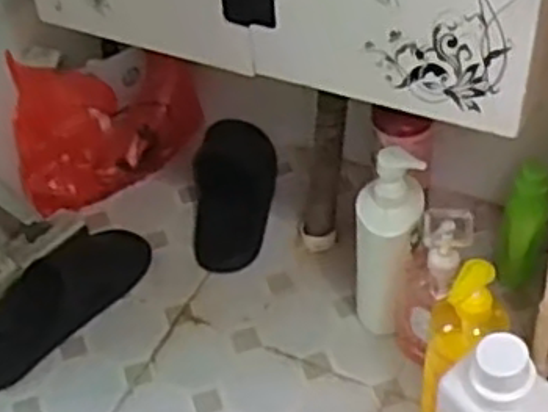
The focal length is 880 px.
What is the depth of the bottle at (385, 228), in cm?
102.5
